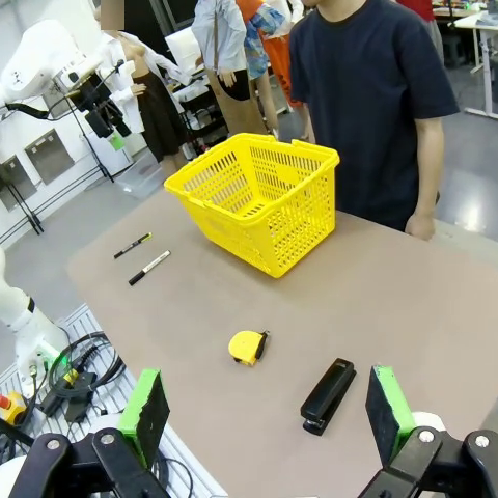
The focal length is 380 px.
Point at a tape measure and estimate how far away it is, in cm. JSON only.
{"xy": [246, 348], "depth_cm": 64.4}
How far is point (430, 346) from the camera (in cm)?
55.9
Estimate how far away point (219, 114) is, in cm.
326.0
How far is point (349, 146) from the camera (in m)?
0.925
